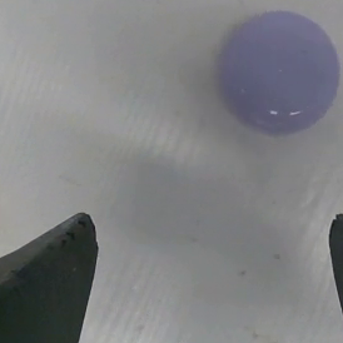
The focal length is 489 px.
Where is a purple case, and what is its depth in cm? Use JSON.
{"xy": [277, 70], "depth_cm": 19.2}
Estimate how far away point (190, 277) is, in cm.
21.4
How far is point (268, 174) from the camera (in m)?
0.212
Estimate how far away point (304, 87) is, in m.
0.192
